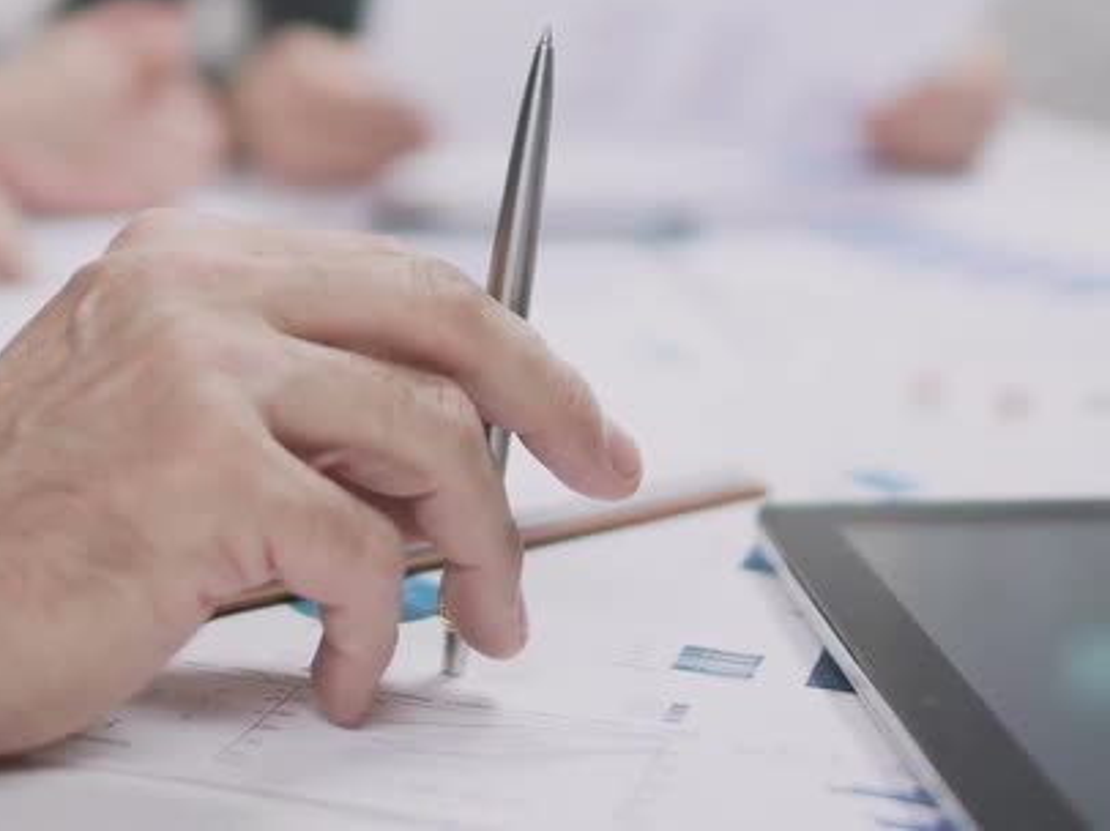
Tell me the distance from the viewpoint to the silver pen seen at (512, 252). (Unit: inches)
18.8 inches from the camera.
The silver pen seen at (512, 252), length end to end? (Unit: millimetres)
Probably 140 millimetres.
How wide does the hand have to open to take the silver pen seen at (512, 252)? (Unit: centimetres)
0.8 centimetres
